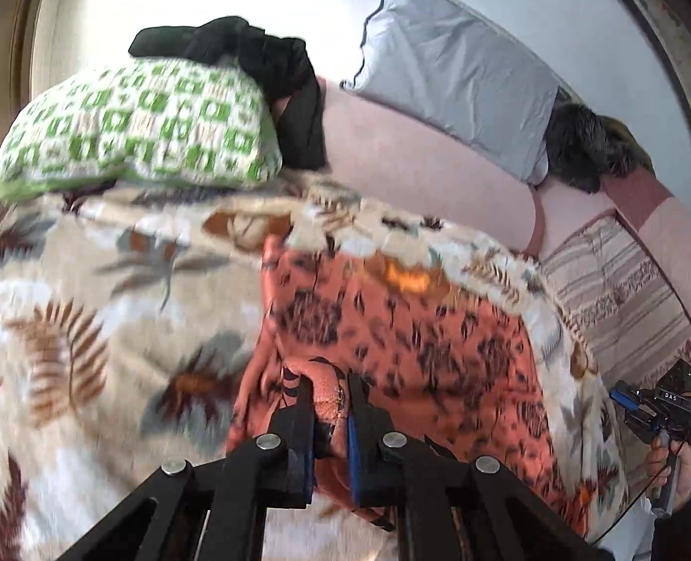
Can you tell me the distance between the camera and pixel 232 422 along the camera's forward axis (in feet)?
0.76

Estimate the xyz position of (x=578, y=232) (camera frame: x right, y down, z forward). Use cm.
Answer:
(71.1, -16.0, 71.7)

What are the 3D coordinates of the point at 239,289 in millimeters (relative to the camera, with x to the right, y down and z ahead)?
(-127, 10, 350)

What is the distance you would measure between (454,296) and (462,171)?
12.97 inches

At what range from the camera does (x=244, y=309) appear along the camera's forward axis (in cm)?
33.5

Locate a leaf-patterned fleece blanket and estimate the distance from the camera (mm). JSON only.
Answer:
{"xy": [78, 310], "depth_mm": 234}

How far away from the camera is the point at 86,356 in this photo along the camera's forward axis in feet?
0.68

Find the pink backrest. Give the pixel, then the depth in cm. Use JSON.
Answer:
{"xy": [426, 162], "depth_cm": 60.7}

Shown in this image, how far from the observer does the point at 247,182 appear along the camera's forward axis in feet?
1.43

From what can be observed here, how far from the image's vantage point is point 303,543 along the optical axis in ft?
0.59

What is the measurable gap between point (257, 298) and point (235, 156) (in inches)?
8.35

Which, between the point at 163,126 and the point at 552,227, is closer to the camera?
the point at 163,126

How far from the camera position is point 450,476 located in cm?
6.3

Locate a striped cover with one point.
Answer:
(624, 300)

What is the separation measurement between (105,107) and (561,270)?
3.469 feet

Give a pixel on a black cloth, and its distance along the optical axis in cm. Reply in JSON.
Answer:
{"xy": [276, 73], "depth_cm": 46.2}

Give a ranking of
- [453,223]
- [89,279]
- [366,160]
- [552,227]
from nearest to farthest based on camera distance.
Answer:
[89,279] < [366,160] < [453,223] < [552,227]

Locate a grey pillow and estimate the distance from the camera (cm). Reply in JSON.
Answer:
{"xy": [455, 73], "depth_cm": 57.3}

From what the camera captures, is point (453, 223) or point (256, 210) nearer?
point (256, 210)

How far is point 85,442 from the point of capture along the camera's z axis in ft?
0.48

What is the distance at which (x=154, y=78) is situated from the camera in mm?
310

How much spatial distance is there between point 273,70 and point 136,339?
50.6 cm

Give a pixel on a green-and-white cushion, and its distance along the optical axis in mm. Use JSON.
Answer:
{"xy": [137, 122], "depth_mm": 304}
